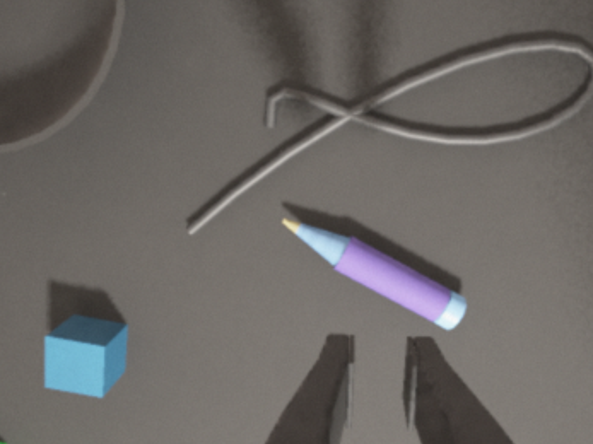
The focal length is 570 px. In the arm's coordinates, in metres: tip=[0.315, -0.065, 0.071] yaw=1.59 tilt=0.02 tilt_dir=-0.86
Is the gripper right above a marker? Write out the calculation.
Marker: at (385, 275)
Where the gripper would land: (375, 280)
Offset right in the picture: about 0.004 m
Offset up in the picture: about 0.003 m
Picture right, in the arm's axes = (cos(yaw), sin(yaw)) = (cos(1.59), sin(1.59)) = (-0.019, 1.000)
Picture up, in the arm's axes = (-sin(yaw), cos(yaw)) = (-1.000, -0.019)
Move = offset right * picture right + offset up * picture up = 0.004 * (-0.019, 1.000) + 0.003 * (-1.000, -0.019) = (-0.003, 0.004) m
Target = tip + move = (0.315, -0.065) + (-0.003, 0.004) = (0.312, -0.061) m
Length of the move = sqrt((-0.003)^2 + 0.004^2) = 0.005 m
Lined up (within 0.02 m)? 0.005 < 0.02, so yes
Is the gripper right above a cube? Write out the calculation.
Cube: at (86, 356)
Where the gripper would land: (375, 280)
Offset right in the picture: about -0.135 m
Offset up in the picture: about -0.039 m
Picture right, in the arm's axes = (cos(yaw), sin(yaw)) = (cos(1.59), sin(1.59)) = (-0.019, 1.000)
Picture up, in the arm's axes = (-sin(yaw), cos(yaw)) = (-1.000, -0.019)
Move = offset right * picture right + offset up * picture up = -0.135 * (-0.019, 1.000) + (-0.039) * (-1.000, -0.019) = (0.042, -0.134) m
Target = tip + move = (0.315, -0.065) + (0.042, -0.134) = (0.357, -0.199) m
Length of the move = sqrt(0.042^2 + (-0.134)^2) = 0.140 m
Lined up (within 0.02 m)? 0.140 >= 0.02, so no
